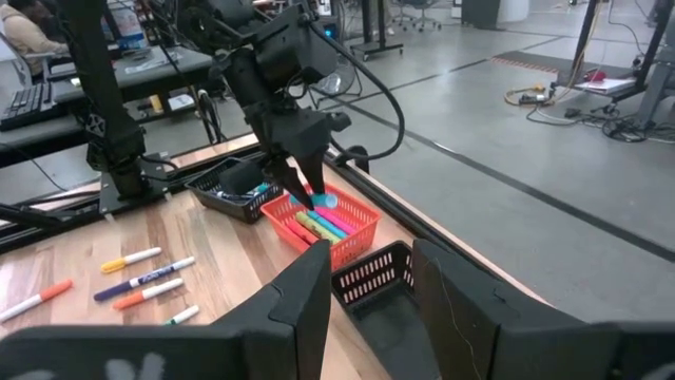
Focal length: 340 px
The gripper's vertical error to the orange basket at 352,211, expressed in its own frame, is 0.154 metres down.
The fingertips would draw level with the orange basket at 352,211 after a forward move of 0.376 metres.
